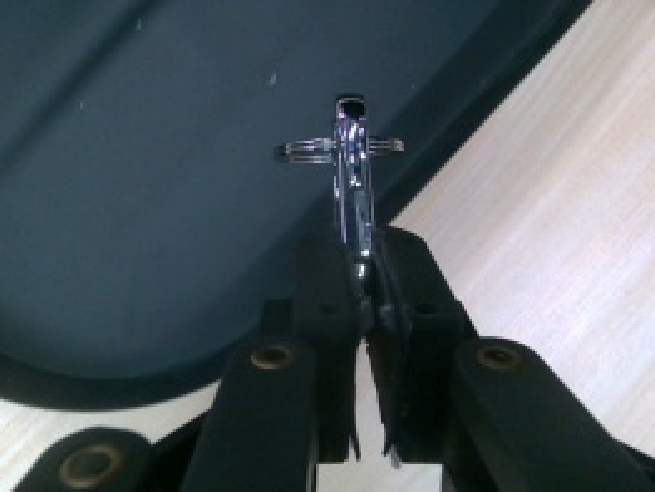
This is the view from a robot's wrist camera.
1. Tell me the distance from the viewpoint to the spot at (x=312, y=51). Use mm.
Around 189mm
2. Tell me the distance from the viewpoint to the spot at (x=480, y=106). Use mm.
Around 202mm
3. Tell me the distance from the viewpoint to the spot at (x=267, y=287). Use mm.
Around 192mm
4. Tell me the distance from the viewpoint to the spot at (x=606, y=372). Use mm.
Around 224mm
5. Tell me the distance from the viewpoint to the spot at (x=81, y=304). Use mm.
Around 181mm
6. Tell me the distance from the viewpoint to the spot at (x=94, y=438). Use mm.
Around 60mm
